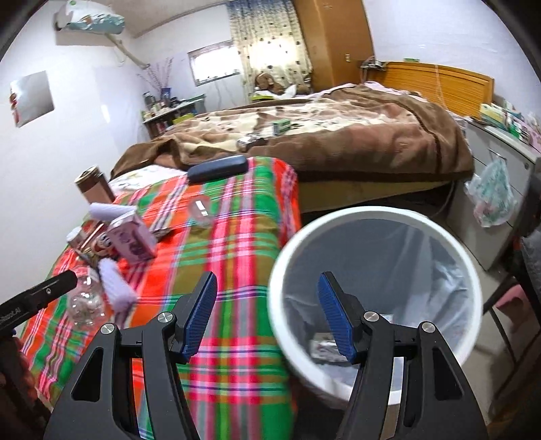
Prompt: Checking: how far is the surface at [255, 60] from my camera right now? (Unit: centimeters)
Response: 195.9

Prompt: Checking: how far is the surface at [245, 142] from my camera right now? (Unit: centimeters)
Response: 76.5

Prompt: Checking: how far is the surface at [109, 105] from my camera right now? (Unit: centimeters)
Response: 134.4

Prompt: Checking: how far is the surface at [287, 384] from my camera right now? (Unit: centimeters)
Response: 13.6

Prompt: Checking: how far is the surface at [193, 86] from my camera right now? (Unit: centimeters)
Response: 214.6

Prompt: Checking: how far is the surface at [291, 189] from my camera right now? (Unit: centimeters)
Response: 52.8

